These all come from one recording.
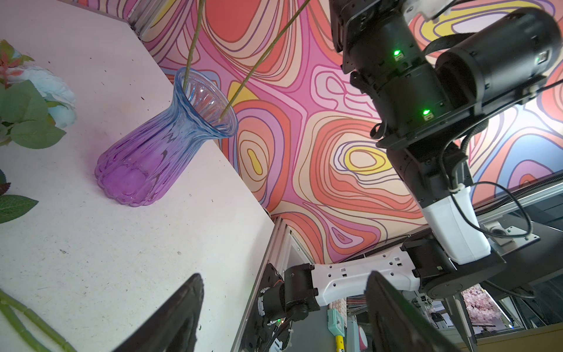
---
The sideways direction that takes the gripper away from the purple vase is right.
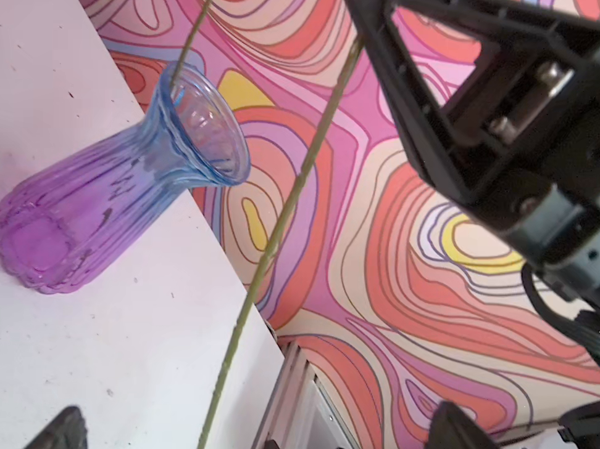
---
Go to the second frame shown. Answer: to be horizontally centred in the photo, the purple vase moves right.
